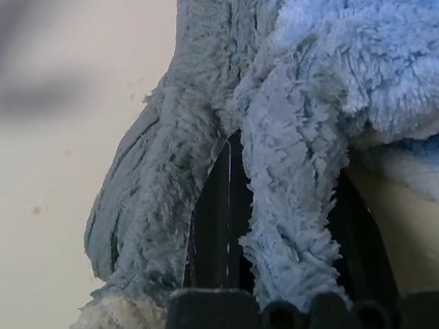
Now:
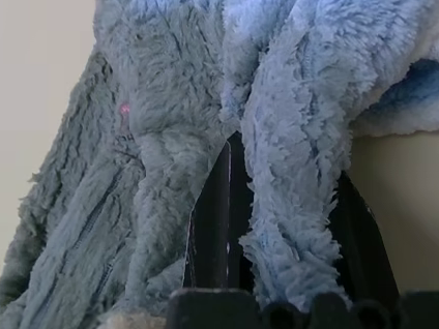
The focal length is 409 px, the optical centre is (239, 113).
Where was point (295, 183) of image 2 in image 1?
moved
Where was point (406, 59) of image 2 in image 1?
moved
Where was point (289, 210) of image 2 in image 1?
moved
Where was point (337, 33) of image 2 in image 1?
moved
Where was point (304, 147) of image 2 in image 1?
moved
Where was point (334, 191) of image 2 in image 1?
on the gripper
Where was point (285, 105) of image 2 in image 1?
moved
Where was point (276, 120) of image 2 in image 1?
moved
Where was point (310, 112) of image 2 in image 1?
moved
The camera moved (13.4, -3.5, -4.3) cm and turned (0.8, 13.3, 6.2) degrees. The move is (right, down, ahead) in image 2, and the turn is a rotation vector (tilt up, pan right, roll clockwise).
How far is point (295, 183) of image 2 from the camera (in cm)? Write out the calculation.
Same point in image 1: it moved, so can't triangulate
Depth by eye ≈ 9.0 cm
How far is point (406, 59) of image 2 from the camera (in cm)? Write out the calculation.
Same point in image 1: it moved, so can't triangulate
Depth by eye ≈ 10.8 cm
